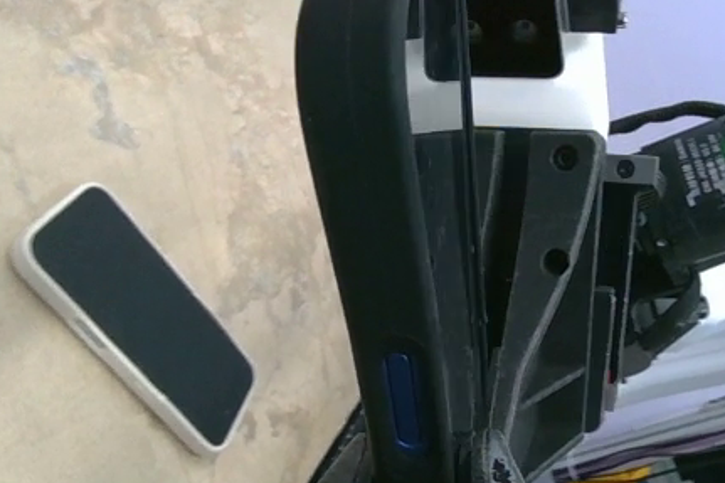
Input: In a per-half count of items, which half's total, right or left, does the phone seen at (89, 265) not add to?
Output: right
Input: Suppose I rotate this shot 90° clockwise to make it portrait. Will the phone sit higher or lower in the frame than the blue side button seen at (402, 379)?
Output: higher
Input: In a depth image where larger numbers mean farther from the camera, which would have the larger value, the blue side button seen at (402, 379) or the phone?
Output: the phone
Input: Suppose scene points in front of the lens get negative z values. Which object's z is the minimum of the two, the blue side button seen at (402, 379) or the phone?
Output: the phone
Input: If this photo were turned upside down, which would then appear higher in it: the blue side button seen at (402, 379) or the phone?
Output: the blue side button
